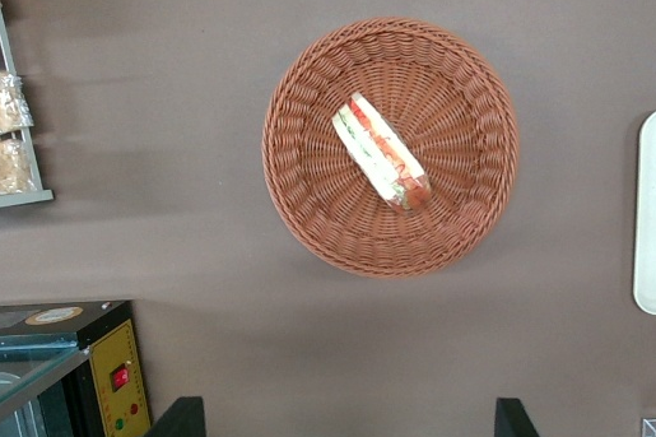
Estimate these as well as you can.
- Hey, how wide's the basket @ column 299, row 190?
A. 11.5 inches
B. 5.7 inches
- A
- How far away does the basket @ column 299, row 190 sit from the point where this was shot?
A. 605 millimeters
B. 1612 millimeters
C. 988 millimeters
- A
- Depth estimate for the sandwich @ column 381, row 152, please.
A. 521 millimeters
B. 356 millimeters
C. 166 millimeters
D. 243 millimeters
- A
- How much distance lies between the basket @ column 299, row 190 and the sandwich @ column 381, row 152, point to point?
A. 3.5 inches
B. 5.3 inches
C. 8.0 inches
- B
